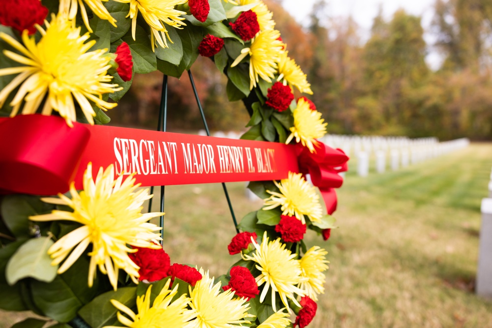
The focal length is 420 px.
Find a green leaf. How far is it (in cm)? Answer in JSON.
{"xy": [65, 292], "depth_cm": 46.0}
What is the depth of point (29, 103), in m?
0.430
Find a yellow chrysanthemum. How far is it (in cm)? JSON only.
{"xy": [104, 224], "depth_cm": 44.5}
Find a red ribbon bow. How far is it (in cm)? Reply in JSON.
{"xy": [324, 170], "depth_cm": 91.2}
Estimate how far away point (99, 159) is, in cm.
52.9
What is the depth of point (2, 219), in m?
0.440
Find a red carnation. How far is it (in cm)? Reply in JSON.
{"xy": [151, 263], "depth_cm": 49.6}
